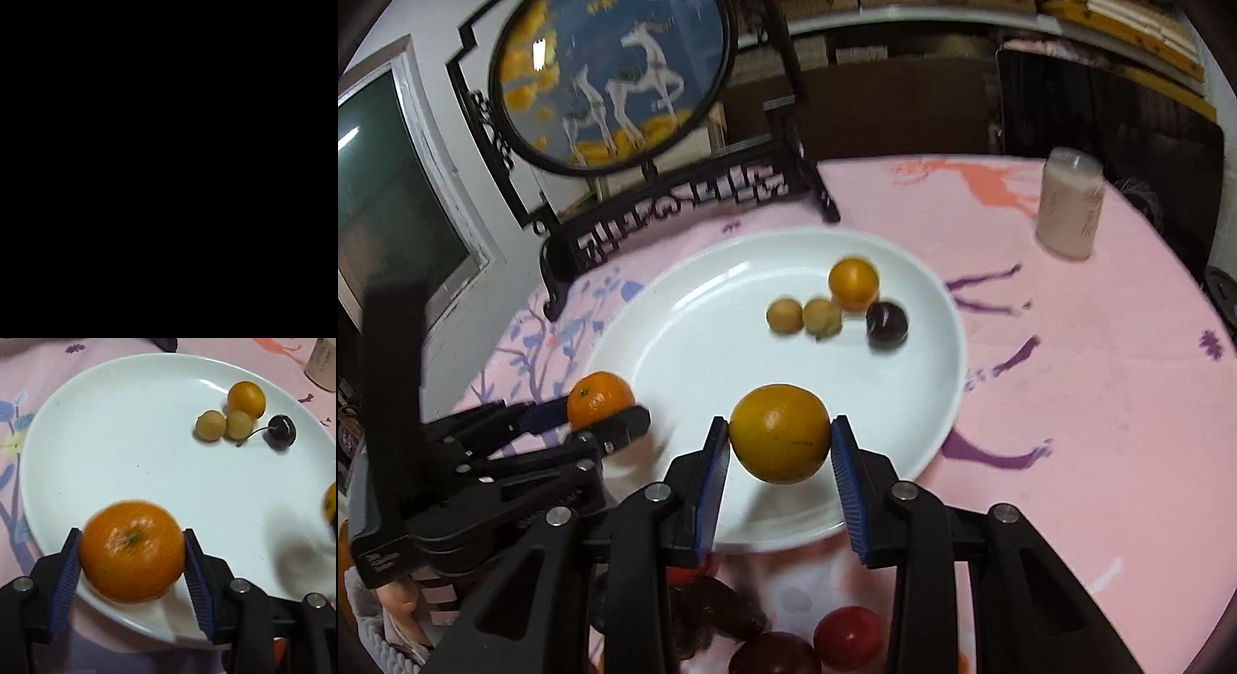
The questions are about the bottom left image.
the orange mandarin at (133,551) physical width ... 4.2 cm
